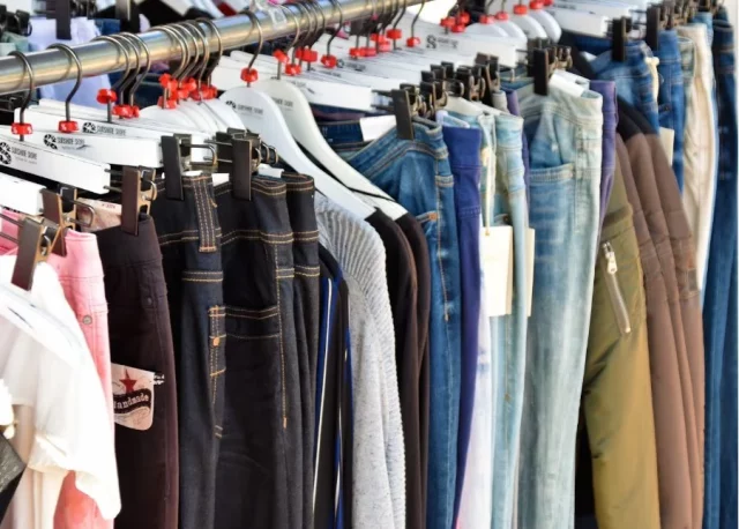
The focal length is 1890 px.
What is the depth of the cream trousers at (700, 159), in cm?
252.0
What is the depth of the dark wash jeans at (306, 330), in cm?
175.6
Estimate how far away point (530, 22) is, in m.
2.45
